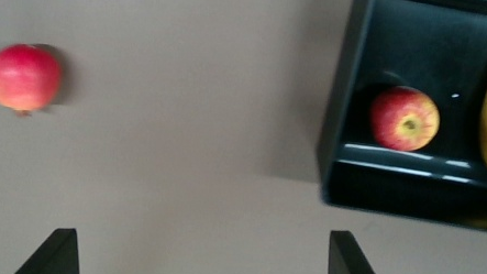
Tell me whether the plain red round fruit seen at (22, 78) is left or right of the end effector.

That's left.

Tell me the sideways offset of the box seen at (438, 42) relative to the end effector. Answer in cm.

My estimate is 25.8 cm right.

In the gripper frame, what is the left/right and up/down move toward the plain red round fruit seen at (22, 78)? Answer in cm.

In the end effector's frame, pointing the fingers straight at the plain red round fruit seen at (22, 78) calls for a shift of 22.3 cm left and 4.9 cm up.

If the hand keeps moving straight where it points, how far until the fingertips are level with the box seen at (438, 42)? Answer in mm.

Something like 352 mm.

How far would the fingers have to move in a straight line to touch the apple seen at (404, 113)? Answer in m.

It measures 0.363 m.

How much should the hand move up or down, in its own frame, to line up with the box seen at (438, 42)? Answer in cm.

The TCP, moving up or down in the end effector's frame to center on the box seen at (438, 42), needs to go 9.1 cm up.

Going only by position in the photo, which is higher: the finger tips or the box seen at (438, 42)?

In the photo, the box seen at (438, 42) appears higher than the finger tips.

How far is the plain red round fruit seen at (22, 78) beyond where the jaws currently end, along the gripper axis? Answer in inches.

The plain red round fruit seen at (22, 78) is 12.5 in ahead.

